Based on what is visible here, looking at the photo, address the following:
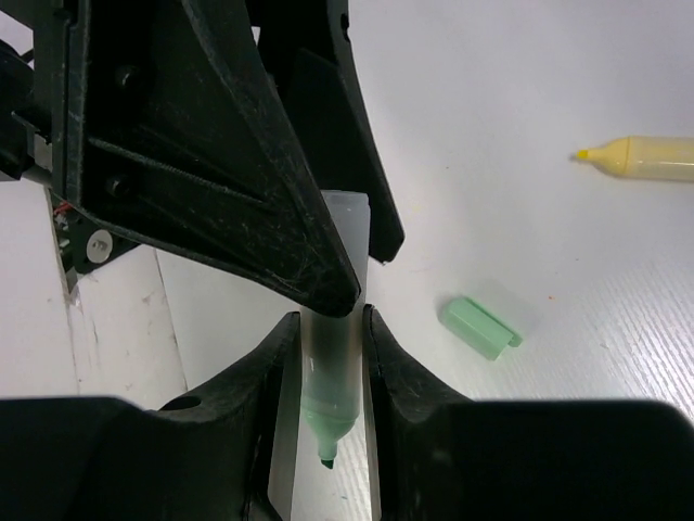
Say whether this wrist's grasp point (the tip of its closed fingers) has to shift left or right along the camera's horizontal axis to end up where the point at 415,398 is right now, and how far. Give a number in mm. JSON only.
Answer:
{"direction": "right", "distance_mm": 17}

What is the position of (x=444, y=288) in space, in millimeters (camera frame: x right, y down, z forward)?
(59, 15, 268)

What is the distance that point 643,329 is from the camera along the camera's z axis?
22.7 centimetres

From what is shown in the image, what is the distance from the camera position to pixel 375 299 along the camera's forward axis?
0.926ft

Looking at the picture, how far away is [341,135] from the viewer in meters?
0.144

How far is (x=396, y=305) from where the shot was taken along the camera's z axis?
27.7cm

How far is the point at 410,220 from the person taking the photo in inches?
11.21

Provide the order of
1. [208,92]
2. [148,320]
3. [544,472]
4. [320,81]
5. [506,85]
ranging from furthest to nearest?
[148,320]
[506,85]
[320,81]
[208,92]
[544,472]

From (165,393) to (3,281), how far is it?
235mm

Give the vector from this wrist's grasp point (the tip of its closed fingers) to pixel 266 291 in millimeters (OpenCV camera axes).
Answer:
(-55, 1, 163)

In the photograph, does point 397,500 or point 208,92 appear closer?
point 397,500

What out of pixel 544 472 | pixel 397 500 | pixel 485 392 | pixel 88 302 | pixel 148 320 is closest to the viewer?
pixel 544 472

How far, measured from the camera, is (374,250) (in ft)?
0.511

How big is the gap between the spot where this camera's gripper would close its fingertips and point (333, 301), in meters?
0.028

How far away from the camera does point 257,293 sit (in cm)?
31.4

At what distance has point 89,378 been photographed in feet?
1.161

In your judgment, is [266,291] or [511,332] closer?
[511,332]

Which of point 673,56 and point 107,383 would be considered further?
point 107,383

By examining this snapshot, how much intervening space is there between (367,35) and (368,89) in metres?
0.047

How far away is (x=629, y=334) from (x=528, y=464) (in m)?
0.243

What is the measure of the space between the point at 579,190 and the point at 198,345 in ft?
0.920

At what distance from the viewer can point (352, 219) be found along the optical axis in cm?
13.5

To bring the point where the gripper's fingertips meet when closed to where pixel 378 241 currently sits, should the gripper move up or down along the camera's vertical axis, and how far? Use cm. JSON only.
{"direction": "up", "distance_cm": 2.7}

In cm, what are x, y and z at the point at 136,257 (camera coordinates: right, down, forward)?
(-18.1, -0.5, 36.3)

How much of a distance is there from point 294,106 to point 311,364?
0.289ft

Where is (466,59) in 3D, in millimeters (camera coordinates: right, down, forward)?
(81, -141, 294)

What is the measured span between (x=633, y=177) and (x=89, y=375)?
0.419m
